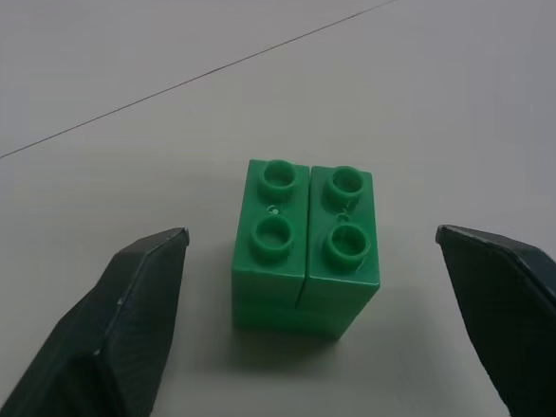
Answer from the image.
Find the distance between the green cube seen at (301, 250) and the camera.
About 3.4 in
what is the distance from camera to the spot at (154, 99) minus the distance to the spot at (284, 265)
About 3.3 in
Camera-to-spot at (297, 337) range?
About 4.2 in
I want to know how far the spot at (261, 289) is from the camera.
About 3.5 in
Compute the depth of the spot at (400, 371) in camera coordinates.
About 3.9 in
Check whether the distance from the camera to the spot at (471, 270) is below 5 in.
Yes
Has the spot at (245, 242) got more than 2.1 in of space between it and the camera?
Yes
